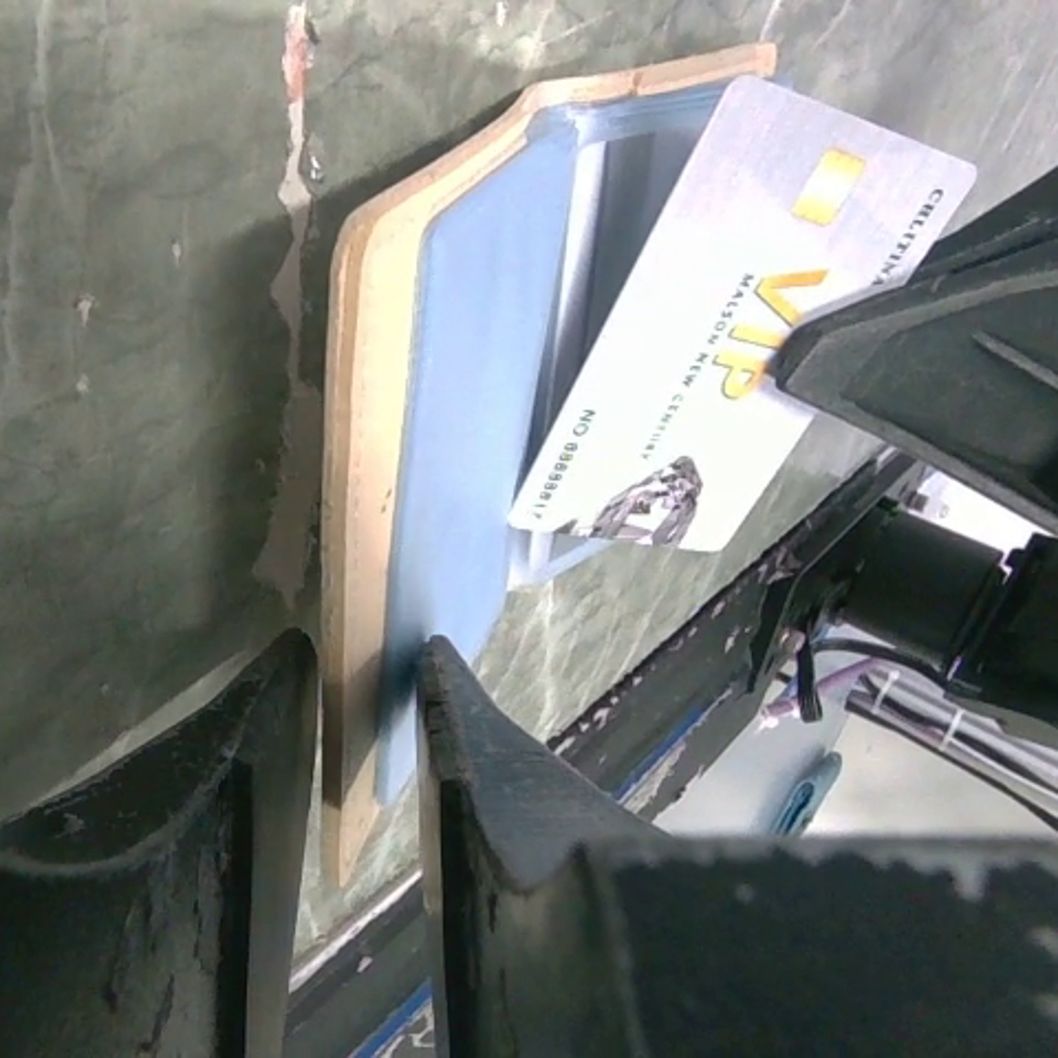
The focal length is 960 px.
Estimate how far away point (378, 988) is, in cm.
26.0
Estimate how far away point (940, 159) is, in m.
0.154
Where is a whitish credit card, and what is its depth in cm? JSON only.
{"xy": [812, 203], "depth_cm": 15.4}
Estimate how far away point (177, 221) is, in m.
0.111
